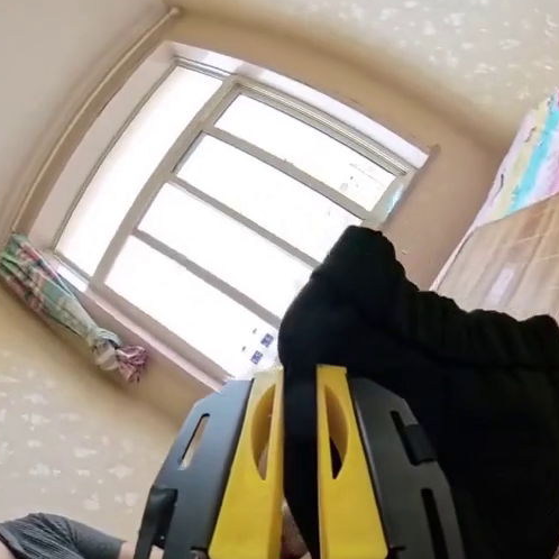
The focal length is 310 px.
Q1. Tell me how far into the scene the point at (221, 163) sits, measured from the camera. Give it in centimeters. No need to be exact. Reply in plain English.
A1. Relative to the camera, the point at (221, 163) sits at a depth of 216 centimeters.

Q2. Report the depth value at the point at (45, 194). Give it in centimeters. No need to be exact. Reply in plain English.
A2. Relative to the camera, the point at (45, 194) sits at a depth of 206 centimeters.

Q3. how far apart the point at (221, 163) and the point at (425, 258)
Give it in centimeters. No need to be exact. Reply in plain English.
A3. Taking depth into account, the point at (221, 163) and the point at (425, 258) are 146 centimeters apart.

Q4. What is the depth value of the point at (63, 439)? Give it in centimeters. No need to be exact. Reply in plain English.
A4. Relative to the camera, the point at (63, 439) sits at a depth of 112 centimeters.

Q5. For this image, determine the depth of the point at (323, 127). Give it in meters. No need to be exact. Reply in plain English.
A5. From the viewpoint of this photo, the point at (323, 127) is 2.04 meters away.

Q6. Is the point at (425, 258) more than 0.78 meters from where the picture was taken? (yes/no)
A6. yes

